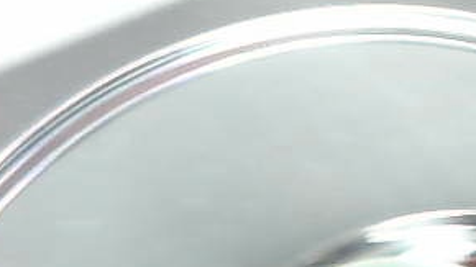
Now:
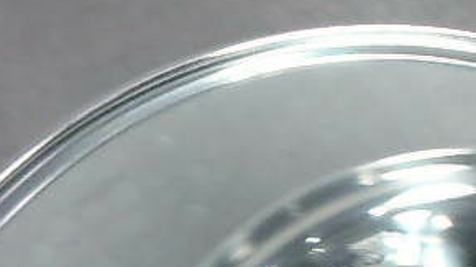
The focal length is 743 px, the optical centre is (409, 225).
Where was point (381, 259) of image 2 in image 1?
out of view
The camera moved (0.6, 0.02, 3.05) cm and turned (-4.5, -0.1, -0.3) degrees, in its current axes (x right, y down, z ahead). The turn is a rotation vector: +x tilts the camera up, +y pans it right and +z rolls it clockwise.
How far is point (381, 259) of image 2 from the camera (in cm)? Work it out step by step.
In image 1: out of view, so can't triangulate
Depth by eye ≈ 17.5 cm
